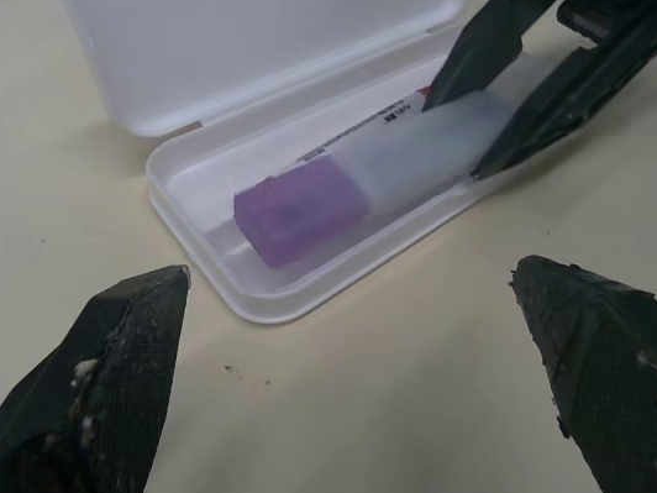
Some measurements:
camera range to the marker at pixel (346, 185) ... 17.7 cm.
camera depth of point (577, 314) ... 7.9 cm.
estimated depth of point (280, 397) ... 14.7 cm.
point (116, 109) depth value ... 17.5 cm.
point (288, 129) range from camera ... 22.3 cm.
